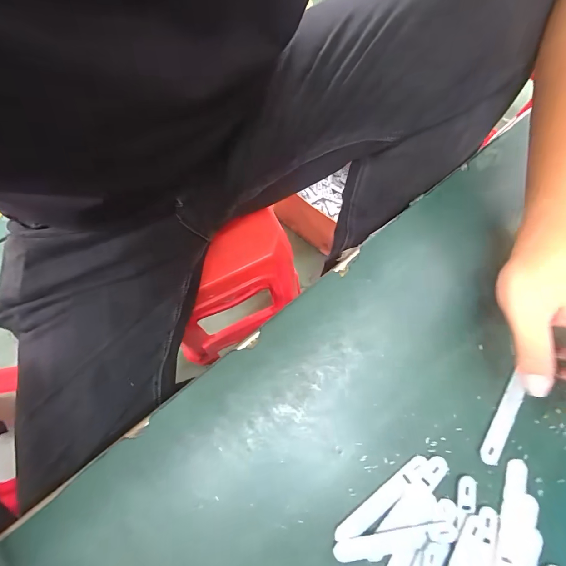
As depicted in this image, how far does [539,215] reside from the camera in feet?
0.863

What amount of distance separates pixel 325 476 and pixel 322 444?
0.024 meters

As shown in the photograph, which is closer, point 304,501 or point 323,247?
point 304,501

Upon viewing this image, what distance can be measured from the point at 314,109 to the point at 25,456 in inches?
19.63

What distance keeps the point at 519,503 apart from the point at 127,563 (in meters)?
0.315

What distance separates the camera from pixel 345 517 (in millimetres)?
259

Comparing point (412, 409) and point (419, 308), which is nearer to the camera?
point (412, 409)

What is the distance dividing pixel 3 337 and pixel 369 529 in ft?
4.246

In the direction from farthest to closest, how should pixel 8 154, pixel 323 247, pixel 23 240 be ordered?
pixel 323 247 > pixel 23 240 > pixel 8 154

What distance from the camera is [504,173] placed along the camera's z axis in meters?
0.347

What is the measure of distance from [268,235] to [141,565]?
1.451ft

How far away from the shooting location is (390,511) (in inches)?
10.13

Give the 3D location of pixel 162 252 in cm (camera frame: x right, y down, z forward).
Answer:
(-15.4, -3.9, 41.0)

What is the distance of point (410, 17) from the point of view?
0.278 metres

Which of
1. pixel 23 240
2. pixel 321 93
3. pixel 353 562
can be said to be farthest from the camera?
pixel 23 240

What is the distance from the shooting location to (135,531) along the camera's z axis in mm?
256

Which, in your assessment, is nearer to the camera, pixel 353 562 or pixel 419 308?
pixel 353 562

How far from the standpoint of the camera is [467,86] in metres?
0.293

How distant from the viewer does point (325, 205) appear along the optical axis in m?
1.045

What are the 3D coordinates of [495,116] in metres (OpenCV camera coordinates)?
(0.215, -0.169, 0.326)

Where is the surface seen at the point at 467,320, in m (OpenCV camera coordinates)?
(0.175, 0.036, 0.306)

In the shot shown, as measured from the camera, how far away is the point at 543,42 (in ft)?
0.887

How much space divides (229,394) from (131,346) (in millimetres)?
189
